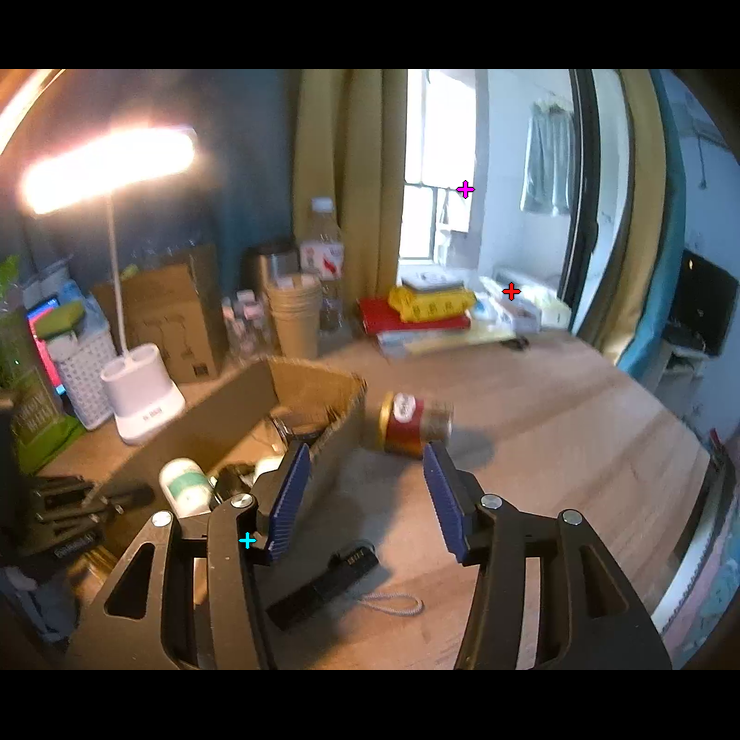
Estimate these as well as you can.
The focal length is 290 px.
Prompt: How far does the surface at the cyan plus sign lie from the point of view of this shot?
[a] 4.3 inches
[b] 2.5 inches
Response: b

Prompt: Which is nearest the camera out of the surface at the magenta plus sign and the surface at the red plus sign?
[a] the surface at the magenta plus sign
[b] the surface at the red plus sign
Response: b

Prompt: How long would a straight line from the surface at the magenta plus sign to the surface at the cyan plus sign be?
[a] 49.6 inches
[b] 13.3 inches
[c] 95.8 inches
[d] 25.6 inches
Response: c

